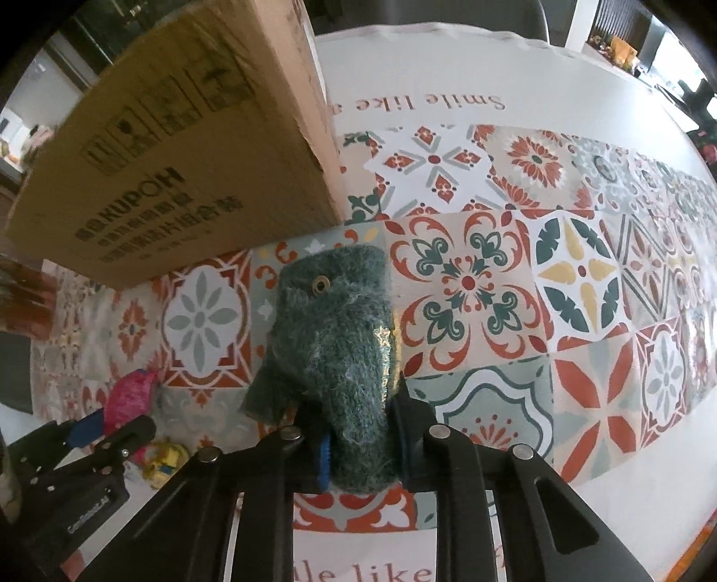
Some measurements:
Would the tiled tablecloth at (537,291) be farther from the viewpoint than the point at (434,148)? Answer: No
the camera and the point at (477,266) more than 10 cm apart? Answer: Yes
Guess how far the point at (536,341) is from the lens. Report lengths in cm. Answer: Somewhere near 14.4 cm.
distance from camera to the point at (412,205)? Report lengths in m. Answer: About 0.173 m.
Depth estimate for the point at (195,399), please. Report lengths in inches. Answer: The camera is 6.5 in from the point at (195,399).
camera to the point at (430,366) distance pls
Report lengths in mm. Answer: Depth: 150 mm.
